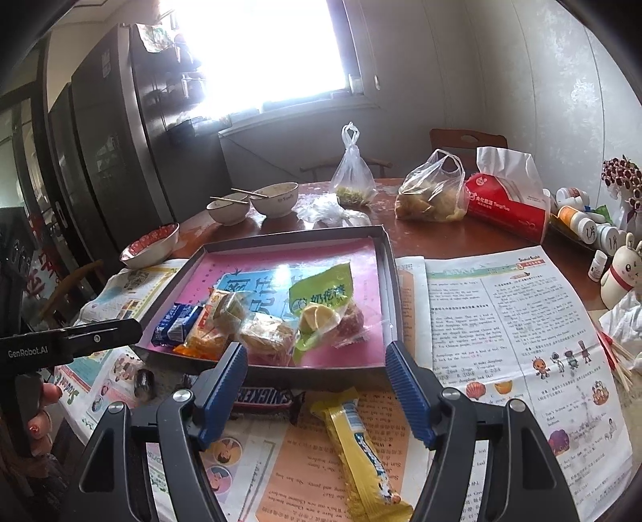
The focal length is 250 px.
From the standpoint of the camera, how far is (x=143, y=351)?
0.220 m

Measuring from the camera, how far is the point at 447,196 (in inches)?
15.08

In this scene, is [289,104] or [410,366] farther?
[289,104]

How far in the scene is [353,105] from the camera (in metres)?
1.041

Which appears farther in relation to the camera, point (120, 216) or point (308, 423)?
point (120, 216)

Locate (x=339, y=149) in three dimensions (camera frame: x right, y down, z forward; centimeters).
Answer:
(11.4, -71.5, 120.2)

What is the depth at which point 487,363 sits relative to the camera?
0.183 meters

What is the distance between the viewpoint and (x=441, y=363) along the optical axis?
0.197m

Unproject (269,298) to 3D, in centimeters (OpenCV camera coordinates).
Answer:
(-5.9, 2.1, 29.5)

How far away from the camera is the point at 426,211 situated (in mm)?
395

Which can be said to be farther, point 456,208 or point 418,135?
point 418,135

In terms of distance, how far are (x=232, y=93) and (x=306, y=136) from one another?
56.3 centimetres

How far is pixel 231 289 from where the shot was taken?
328mm

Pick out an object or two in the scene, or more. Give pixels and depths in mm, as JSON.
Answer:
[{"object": "yellow bar", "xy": [361, 446], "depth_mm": 136}]

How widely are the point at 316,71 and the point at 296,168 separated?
61.4 centimetres

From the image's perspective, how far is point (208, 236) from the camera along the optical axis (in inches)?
21.32

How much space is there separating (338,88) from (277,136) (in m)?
0.445

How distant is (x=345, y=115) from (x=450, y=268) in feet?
3.803
